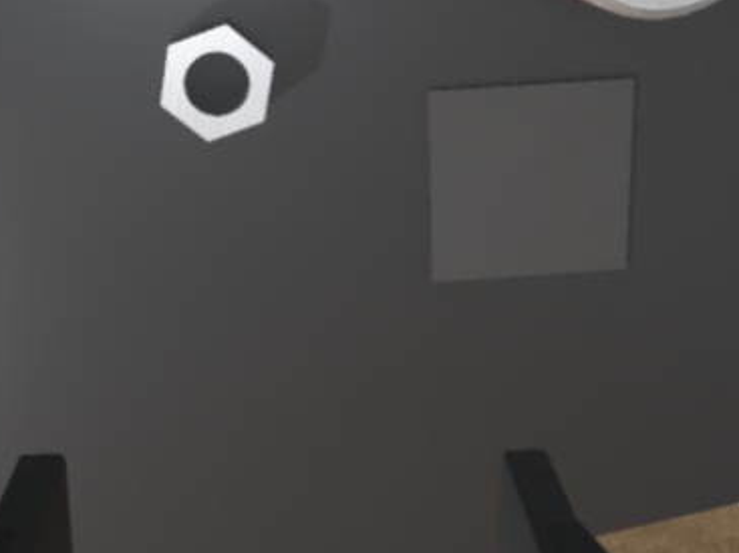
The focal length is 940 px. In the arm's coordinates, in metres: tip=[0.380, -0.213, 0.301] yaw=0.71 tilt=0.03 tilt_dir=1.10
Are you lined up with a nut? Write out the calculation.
Nut: at (208, 111)
Going straight down, the gripper lands at: (268, 87)
Gap right in the image ≈ -0.023 m
Gap up in the image ≈ -0.005 m
Image right, in the arm's axes = (cos(yaw), sin(yaw)) = (cos(0.71), sin(0.71)) = (0.758, 0.652)
Image up, in the arm's axes = (-sin(yaw), cos(yaw)) = (-0.652, 0.758)
Move = gap right * image right + gap up * image up = -0.023 * (0.758, 0.652) + (-0.005) * (-0.652, 0.758) = (-0.014, -0.019) m
New position = tip + move = (0.380, -0.213) + (-0.014, -0.019) = (0.366, -0.232) m
Distance to move = sqrt((-0.014)^2 + (-0.019)^2) = 0.024 m
Lined up (within 0.02 m)? 0.024 >= 0.02, so no
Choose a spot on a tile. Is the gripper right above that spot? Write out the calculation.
Tile: at (530, 177)
Going straight down, the gripper lands at: (268, 87)
Gap right in the image ≈ 0.106 m
Gap up in the image ≈ -0.037 m
Image right, in the arm's axes = (cos(yaw), sin(yaw)) = (cos(0.71), sin(0.71)) = (0.758, 0.652)
Image up, in the arm's axes = (-sin(yaw), cos(yaw)) = (-0.652, 0.758)
Move = gap right * image right + gap up * image up = 0.106 * (0.758, 0.652) + (-0.037) * (-0.652, 0.758) = (0.104, 0.041) m
New position = tip + move = (0.380, -0.213) + (0.104, 0.041) = (0.484, -0.172) m
Distance to move = sqrt(0.104^2 + 0.041^2) = 0.112 m
Lined up (within 0.02 m)? 0.112 >= 0.02, so no
